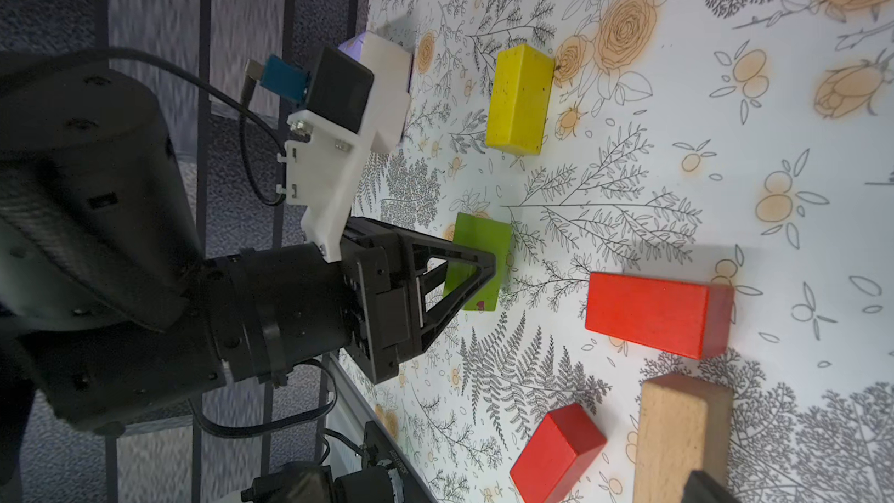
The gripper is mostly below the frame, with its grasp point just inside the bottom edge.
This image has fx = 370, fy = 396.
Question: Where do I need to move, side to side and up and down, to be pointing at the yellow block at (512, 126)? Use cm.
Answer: Right: 0.8 cm; up: 6.4 cm

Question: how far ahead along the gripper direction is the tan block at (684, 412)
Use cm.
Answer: 5.4 cm

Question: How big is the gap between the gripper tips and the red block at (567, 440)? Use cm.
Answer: 12.2 cm

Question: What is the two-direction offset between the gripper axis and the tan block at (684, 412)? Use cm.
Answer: Right: 7.8 cm; down: 2.8 cm

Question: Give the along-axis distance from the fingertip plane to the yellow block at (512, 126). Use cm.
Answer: 19.9 cm

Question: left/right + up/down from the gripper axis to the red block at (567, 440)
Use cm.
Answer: Right: 3.8 cm; down: 7.8 cm

